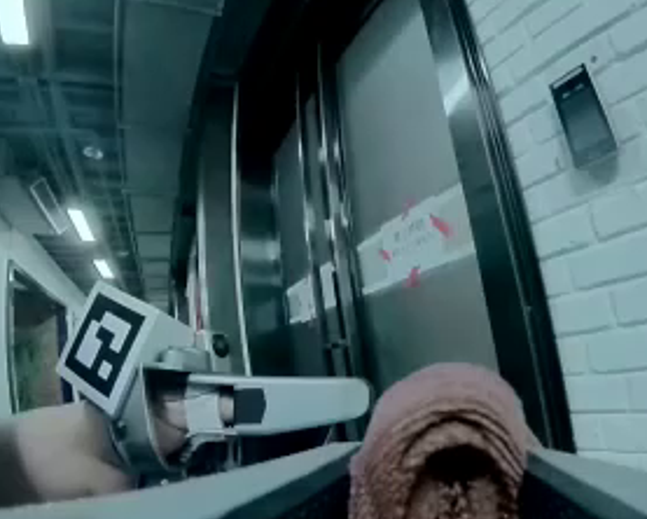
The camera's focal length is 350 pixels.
### Tell me the distance between the camera and point <615, 253>. Use inches. Roughly is fine. Just the number.
15

### Tell me the distance between the camera and point <325, 232>. Use inches. Roughly is fine. Just the number.
61

### Tell me the distance between the camera and point <377, 146>. Use inches. Roughly is fine. Just the number.
52

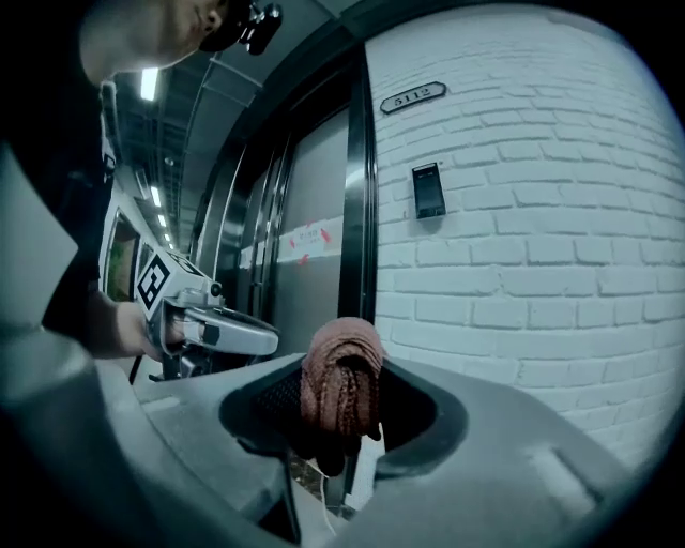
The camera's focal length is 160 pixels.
### Tell me the distance between the camera and point <429, 232>. Use inches. Roughly is fine. Just the number.
14

### Tell me the distance between the camera and the panel @ <427, 191>. Use inches. Roughly is fine. Just the number.
14

### Tell me the distance between the camera and point <477, 169>. Use inches. Roughly is fine. Just the number.
11

